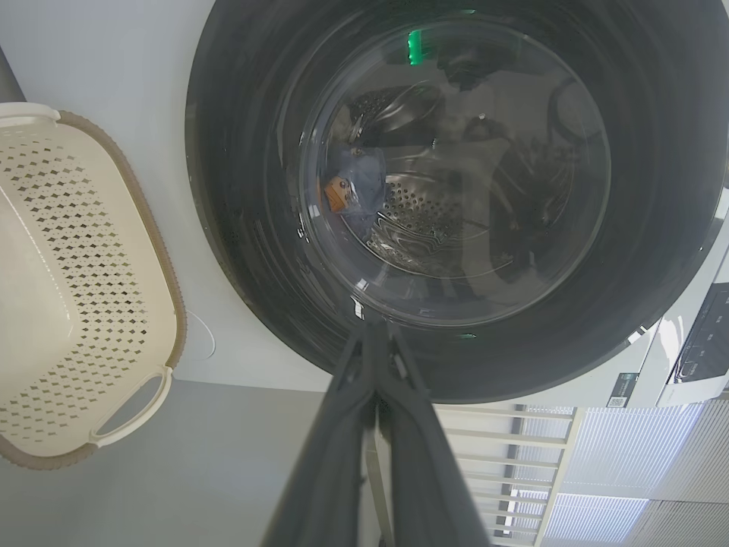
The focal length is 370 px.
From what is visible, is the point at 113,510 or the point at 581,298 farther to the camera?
the point at 113,510

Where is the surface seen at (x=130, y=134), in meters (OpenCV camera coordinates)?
(-0.246, -0.146, 0.391)

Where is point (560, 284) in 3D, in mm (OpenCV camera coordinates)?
(198, 12, 363)

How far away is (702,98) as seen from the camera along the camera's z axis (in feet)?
0.774

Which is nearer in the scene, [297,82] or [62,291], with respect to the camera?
[297,82]

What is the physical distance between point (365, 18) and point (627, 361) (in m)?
0.442

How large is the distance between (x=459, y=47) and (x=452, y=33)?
0.55 inches

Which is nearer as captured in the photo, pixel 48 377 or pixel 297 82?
pixel 297 82

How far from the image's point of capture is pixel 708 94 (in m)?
0.233

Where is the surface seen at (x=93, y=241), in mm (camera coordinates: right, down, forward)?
(-313, -37, 435)

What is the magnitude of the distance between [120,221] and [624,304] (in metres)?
0.529

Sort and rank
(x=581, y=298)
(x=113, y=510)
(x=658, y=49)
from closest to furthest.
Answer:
(x=658, y=49), (x=581, y=298), (x=113, y=510)

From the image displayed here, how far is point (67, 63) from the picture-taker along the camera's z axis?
1.194 ft

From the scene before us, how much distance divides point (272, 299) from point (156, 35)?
27.0 centimetres

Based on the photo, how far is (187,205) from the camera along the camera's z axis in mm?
423

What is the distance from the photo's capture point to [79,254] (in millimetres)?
446

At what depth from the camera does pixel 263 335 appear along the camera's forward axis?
0.515 meters

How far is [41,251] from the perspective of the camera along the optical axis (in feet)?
1.439

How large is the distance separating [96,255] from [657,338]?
642 millimetres

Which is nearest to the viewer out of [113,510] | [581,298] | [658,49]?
[658,49]

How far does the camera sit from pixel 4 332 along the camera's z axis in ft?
1.324

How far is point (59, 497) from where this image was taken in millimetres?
445
